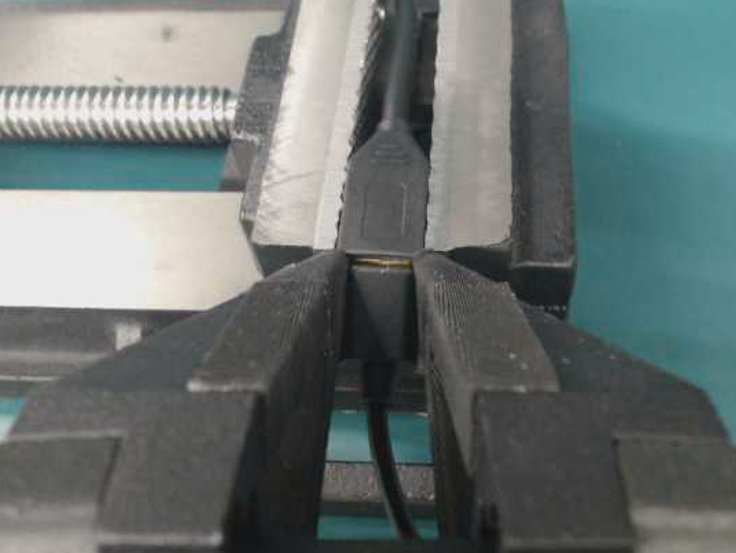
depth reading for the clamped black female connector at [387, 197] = 0.188m.
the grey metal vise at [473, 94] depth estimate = 0.202m.
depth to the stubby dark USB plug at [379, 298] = 0.166m.
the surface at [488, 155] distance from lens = 0.191m.
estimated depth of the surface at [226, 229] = 0.226m.
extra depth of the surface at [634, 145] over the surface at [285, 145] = 0.070m.
